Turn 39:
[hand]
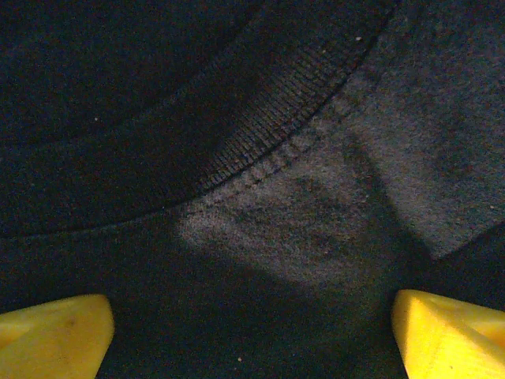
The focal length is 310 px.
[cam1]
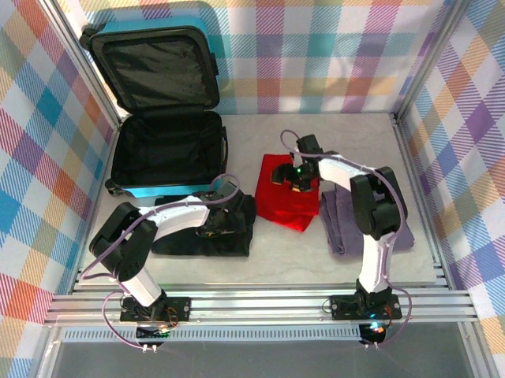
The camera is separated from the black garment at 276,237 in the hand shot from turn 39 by 89 mm.
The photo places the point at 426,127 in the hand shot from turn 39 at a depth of 82 mm.
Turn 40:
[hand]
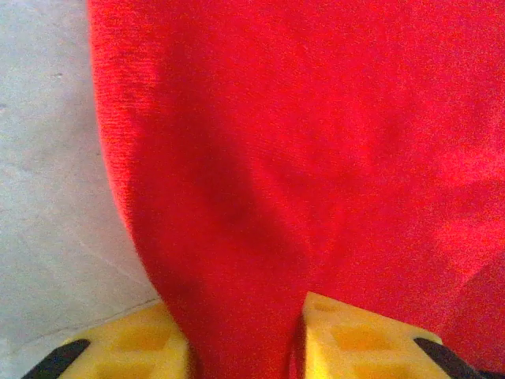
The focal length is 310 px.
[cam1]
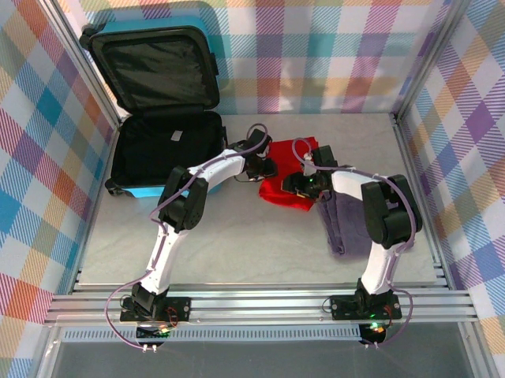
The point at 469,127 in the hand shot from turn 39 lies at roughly 82 mm from the camera.
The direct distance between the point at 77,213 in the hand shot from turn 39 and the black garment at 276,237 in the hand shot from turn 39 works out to 56 mm.
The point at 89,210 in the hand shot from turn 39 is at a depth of 85 mm.
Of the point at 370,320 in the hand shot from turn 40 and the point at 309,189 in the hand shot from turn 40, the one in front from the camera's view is the point at 370,320 in the hand shot from turn 40.
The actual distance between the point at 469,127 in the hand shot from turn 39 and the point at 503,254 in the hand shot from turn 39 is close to 38 mm.
